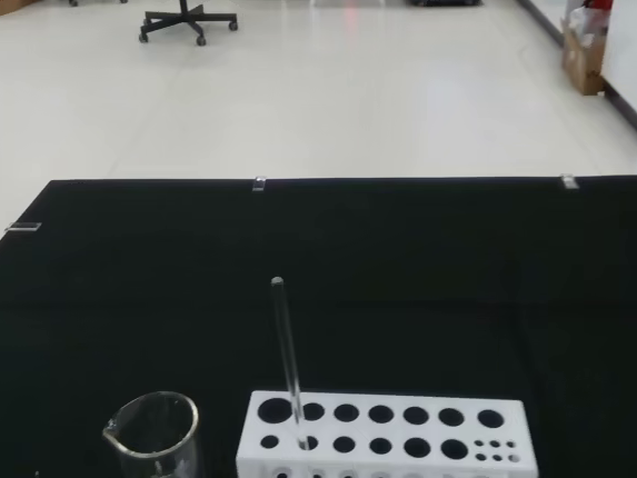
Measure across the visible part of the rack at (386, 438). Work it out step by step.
Actual size ≈ 22.6 cm
Opposite edges: (242, 434), (529, 434)
Size in the image = 529 - 242 = 287 px
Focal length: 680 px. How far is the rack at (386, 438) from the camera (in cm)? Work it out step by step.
Depth = focal length · actual size / size in the image = 680 · 22.6 / 287 = 53.5 cm
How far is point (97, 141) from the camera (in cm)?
275.0
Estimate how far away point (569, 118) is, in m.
2.936
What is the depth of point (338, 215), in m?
1.006
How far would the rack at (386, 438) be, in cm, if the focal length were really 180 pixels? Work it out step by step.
Depth = focal length · actual size / size in the image = 180 · 22.6 / 287 = 14.2 cm
